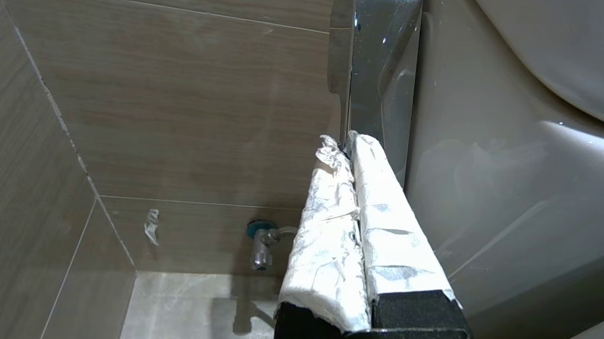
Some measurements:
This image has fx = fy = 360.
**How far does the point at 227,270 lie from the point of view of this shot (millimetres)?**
744 millimetres, roughly.

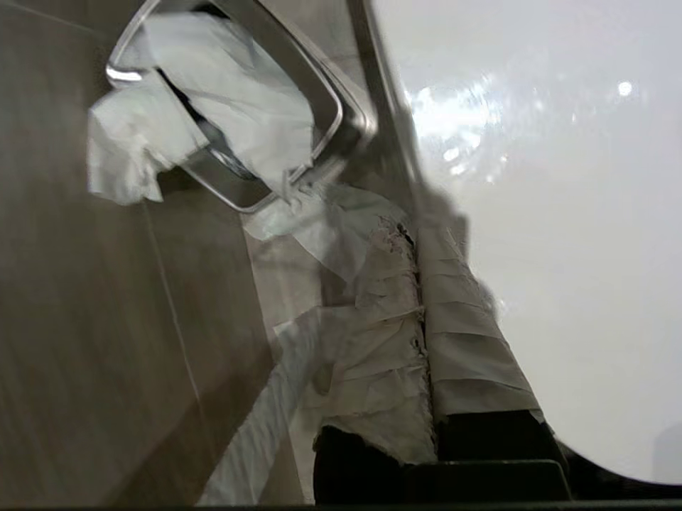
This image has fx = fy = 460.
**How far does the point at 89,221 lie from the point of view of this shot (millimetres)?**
455 millimetres, roughly.

